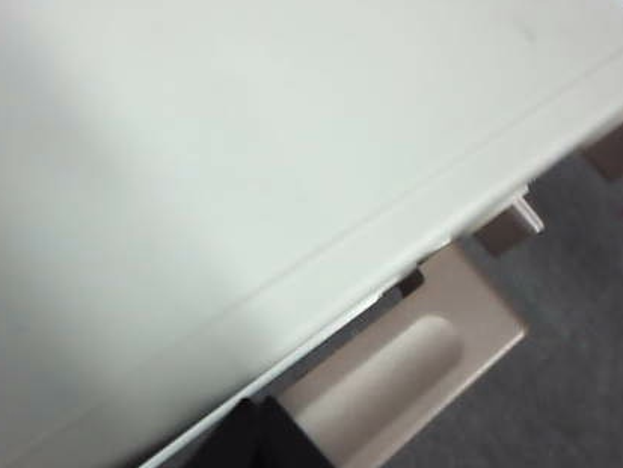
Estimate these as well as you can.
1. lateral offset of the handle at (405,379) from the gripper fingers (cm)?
2.7 cm to the right
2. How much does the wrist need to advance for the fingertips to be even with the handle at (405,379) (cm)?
roughly 1.0 cm
